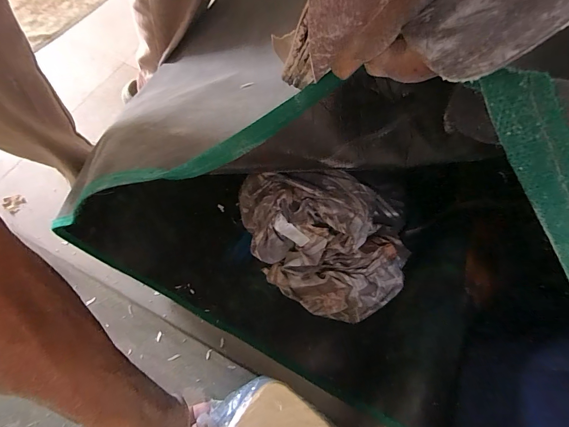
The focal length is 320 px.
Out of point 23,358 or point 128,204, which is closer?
point 23,358

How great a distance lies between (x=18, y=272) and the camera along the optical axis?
0.685 feet

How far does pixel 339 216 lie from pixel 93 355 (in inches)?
13.31

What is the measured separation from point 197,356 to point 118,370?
0.670 feet

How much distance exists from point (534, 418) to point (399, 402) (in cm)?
16.7

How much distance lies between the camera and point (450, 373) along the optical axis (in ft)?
1.444

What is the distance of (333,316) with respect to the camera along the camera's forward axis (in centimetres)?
55.6

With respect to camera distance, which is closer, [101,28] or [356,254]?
[356,254]

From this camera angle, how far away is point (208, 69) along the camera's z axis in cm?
42.6

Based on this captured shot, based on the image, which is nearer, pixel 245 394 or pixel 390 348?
pixel 245 394

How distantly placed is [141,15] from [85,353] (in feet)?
1.489

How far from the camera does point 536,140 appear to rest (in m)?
0.067

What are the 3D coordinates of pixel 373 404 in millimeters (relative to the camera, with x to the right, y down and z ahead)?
(132, 284, 473)

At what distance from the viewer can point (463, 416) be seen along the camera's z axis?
40.1 centimetres

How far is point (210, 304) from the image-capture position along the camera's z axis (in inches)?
22.17

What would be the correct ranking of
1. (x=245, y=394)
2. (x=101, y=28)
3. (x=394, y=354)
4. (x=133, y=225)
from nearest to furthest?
(x=245, y=394) → (x=394, y=354) → (x=133, y=225) → (x=101, y=28)

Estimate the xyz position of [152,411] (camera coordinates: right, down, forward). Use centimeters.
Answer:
(-11.1, 16.7, 27.3)

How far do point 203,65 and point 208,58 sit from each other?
0.059 ft

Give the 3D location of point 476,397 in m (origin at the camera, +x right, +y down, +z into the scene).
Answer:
(0.243, 0.233, 0.400)

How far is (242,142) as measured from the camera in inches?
6.50

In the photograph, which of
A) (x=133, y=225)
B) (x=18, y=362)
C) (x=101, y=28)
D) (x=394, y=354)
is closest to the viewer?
(x=18, y=362)

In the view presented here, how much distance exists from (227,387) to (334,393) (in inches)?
6.88

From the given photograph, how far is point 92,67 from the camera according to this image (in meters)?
0.755
